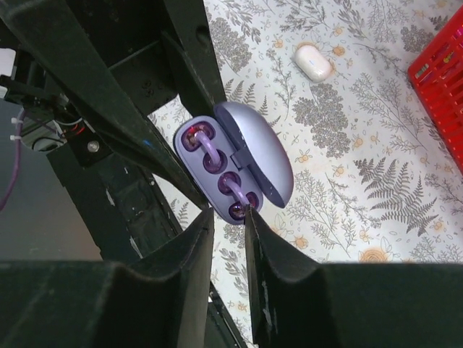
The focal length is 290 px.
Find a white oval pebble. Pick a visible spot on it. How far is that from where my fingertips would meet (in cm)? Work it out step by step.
Where the fingertips would meet: pixel (229, 213), depth ≈ 14.9 cm
White oval pebble: pixel (313, 61), depth ≈ 46.8 cm
Forward = object depth − fingertip depth = 46.8 − 14.9 = 31.9 cm
Right of the fingertips ≈ 13.7 cm
Down from the fingertips ≈ -20.9 cm
Distance = √(forward² + right² + down²) = √(31.9² + 13.7² + (-20.9)²) = 40.5 cm
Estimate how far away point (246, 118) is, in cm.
13.1
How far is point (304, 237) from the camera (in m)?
0.45
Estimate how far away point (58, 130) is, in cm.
48.0
